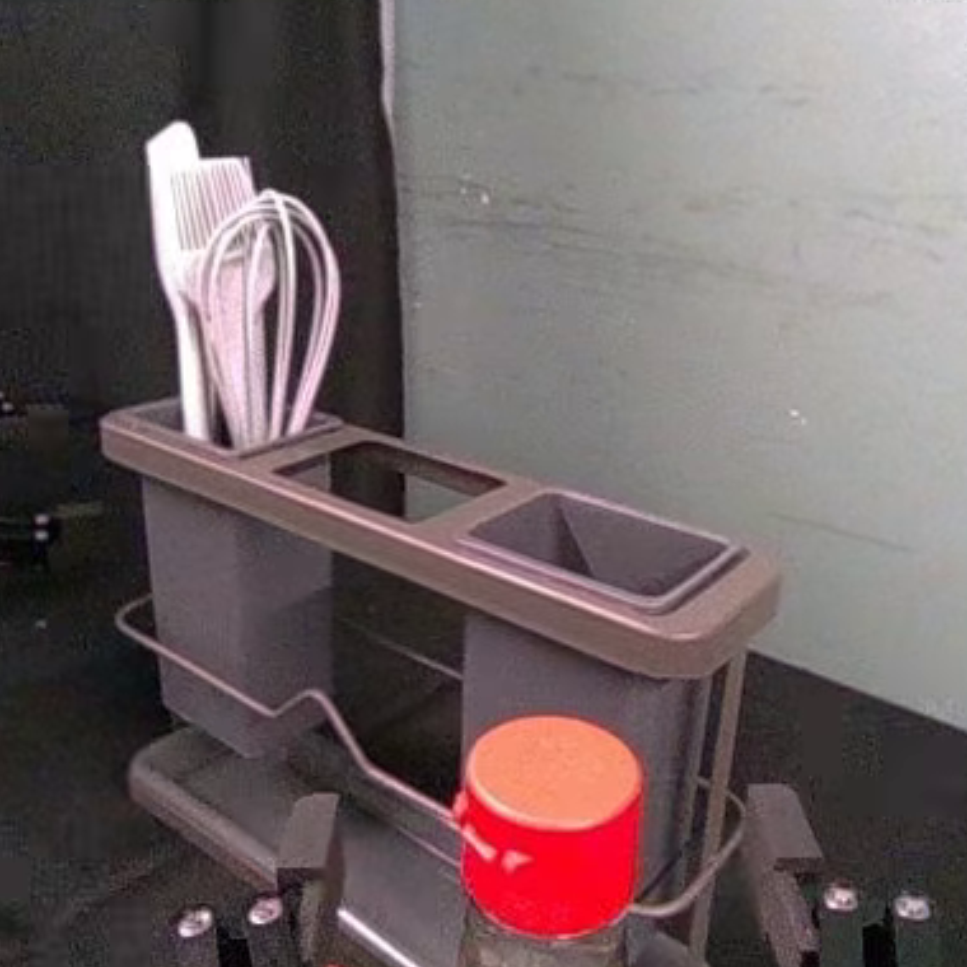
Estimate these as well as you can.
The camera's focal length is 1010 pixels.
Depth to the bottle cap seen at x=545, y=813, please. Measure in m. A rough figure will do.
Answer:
0.15m
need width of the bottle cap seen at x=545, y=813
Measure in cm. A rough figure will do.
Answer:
3cm
